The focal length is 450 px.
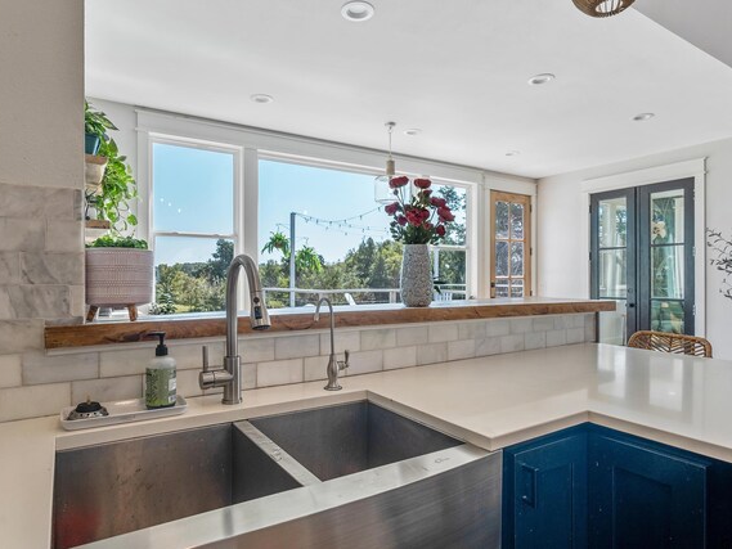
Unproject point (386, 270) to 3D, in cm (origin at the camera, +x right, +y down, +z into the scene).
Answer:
(25, -5, 538)

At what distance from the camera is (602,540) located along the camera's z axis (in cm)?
104

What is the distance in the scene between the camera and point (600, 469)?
105cm

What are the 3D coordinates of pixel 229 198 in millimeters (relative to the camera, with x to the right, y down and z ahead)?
(-1270, -707, 4139)

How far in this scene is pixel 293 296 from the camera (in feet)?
14.7

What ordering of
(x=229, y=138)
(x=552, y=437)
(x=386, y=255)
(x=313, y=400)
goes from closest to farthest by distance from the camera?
(x=552, y=437) < (x=313, y=400) < (x=229, y=138) < (x=386, y=255)

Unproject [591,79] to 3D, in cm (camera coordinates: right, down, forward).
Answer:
(154, -134, 308)

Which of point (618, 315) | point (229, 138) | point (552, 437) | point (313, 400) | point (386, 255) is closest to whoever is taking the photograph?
point (552, 437)

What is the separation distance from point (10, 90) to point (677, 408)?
1.70 metres

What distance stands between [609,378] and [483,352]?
0.49m

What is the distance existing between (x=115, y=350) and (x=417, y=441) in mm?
781

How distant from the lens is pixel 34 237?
1026 mm

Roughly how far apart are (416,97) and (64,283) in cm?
295

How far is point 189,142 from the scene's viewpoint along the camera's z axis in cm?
392

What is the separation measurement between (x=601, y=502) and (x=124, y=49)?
320 centimetres

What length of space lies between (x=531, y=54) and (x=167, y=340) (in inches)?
105

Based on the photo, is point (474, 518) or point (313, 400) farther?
point (313, 400)

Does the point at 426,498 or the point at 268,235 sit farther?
the point at 268,235

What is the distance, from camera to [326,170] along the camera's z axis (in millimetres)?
4863

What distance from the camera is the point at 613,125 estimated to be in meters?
4.04

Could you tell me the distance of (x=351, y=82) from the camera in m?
3.16

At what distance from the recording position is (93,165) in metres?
1.40

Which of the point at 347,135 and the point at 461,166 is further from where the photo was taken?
the point at 461,166
